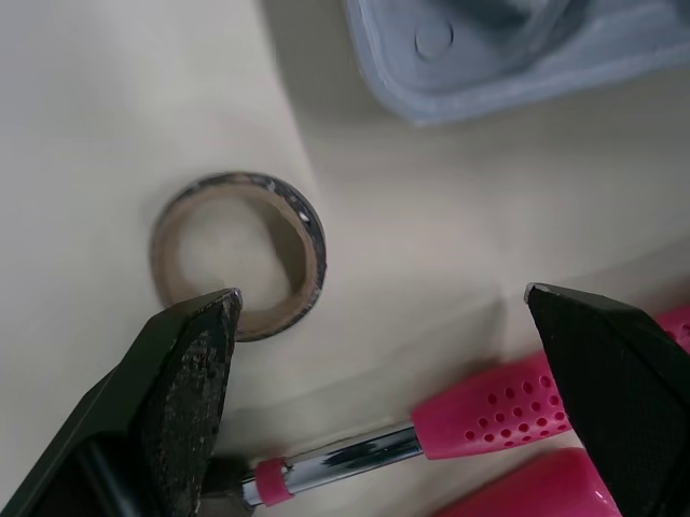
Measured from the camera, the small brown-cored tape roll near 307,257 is 10 cm away.
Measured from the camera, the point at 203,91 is 9 cm away.
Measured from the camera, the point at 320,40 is 9 cm away.
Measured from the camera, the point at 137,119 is 10 cm away.
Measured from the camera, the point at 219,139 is 10 cm away.
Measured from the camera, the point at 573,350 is 8 cm away.
